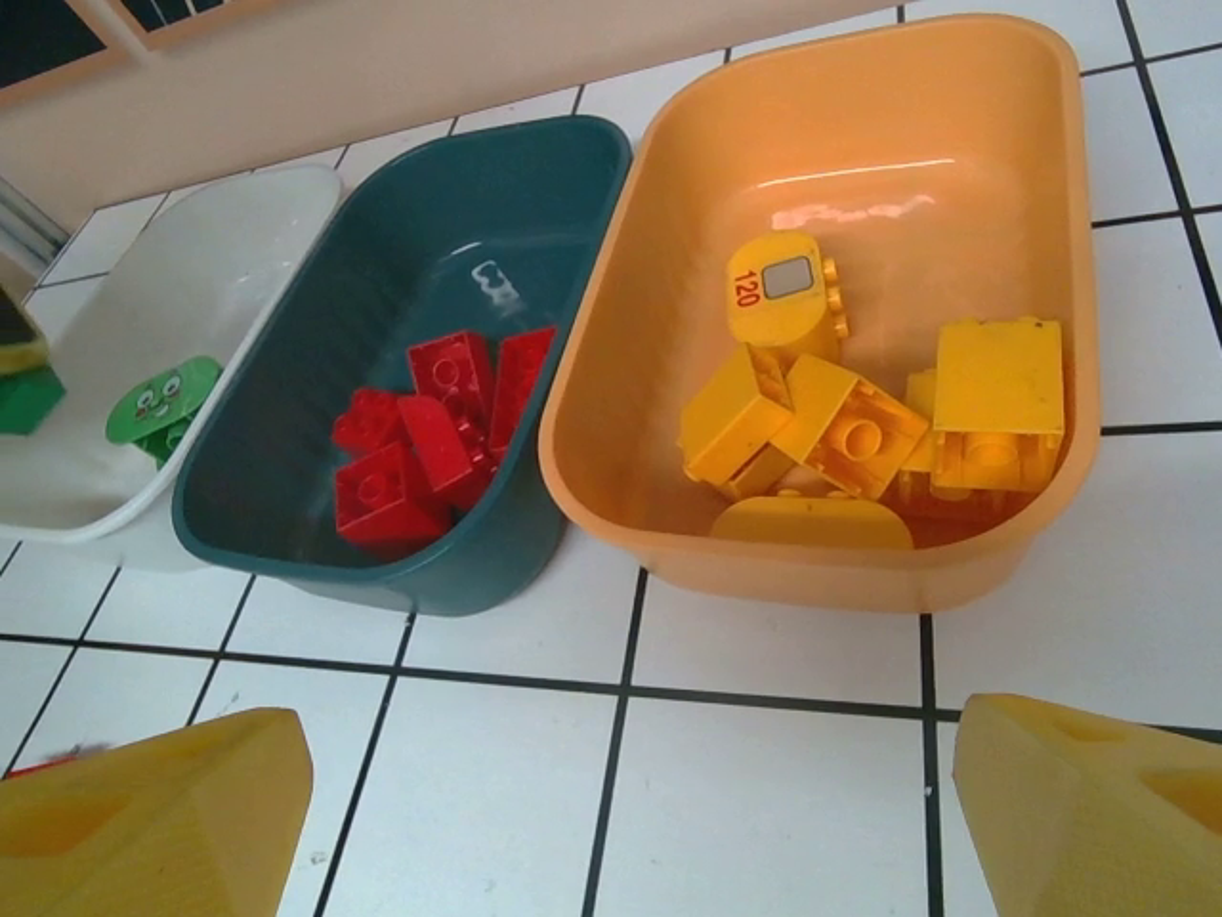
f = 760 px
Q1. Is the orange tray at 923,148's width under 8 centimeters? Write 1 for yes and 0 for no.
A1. 0

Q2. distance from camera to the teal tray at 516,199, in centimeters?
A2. About 40.2 centimeters.

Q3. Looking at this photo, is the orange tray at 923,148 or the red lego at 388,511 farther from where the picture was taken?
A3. The orange tray.

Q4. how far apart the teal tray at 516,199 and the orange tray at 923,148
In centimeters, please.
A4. About 20.2 centimeters.

